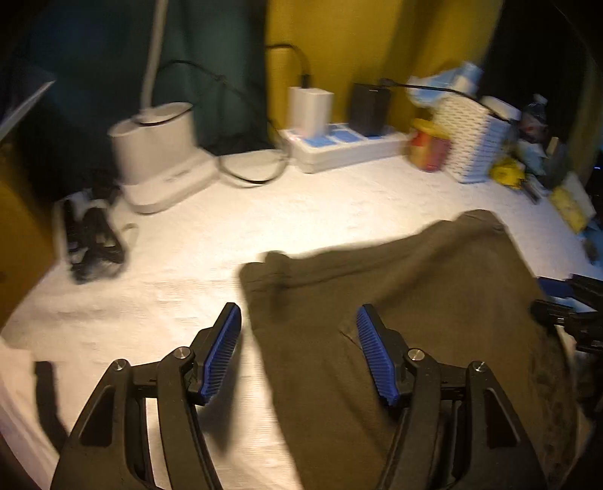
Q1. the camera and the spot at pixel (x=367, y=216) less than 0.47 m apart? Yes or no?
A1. yes

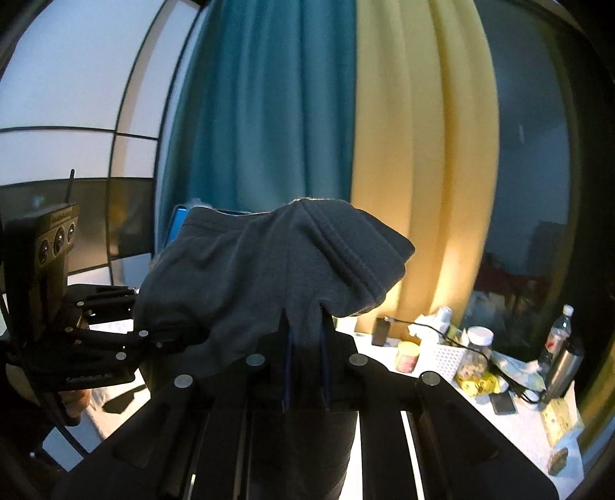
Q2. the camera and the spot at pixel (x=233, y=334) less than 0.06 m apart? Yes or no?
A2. no

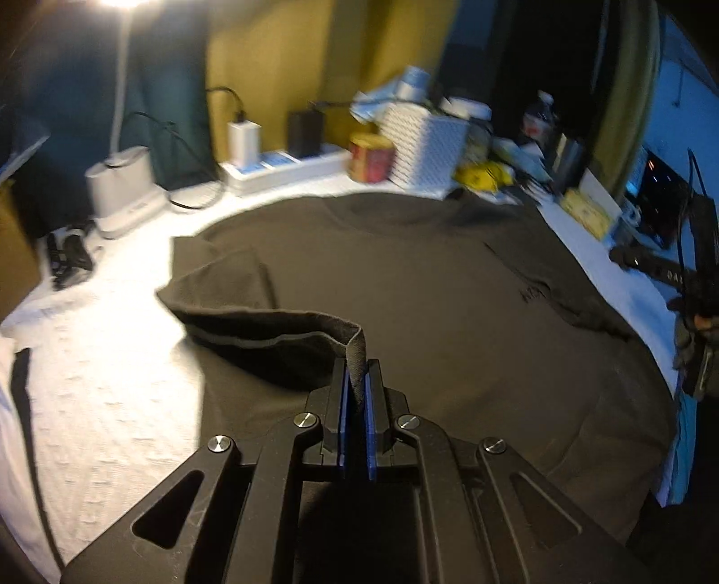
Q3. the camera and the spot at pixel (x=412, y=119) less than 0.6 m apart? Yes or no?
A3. yes

